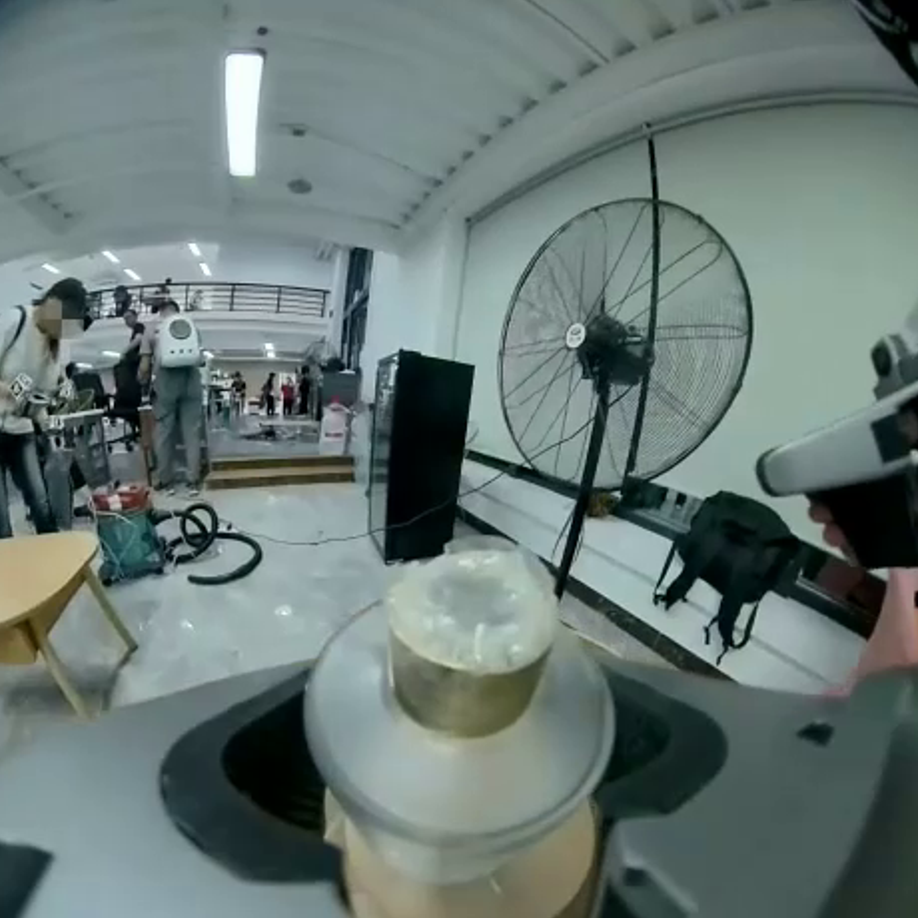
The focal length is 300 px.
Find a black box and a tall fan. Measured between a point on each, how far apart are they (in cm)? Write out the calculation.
Black box: at (422, 458), depth ≈ 151.4 cm
Tall fan: at (629, 342), depth ≈ 69.4 cm
Difference in the image plane ≈ 66.8 cm
Depth difference = 151.4 - 69.4 = 82.0 cm
Total distance = sqrt(difference in the image plane^2 + depth difference^2) = sqrt(66.8^2 + 82.0^2) = 105.8 cm
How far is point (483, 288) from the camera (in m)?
2.197
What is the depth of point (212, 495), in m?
2.265
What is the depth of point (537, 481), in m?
2.053
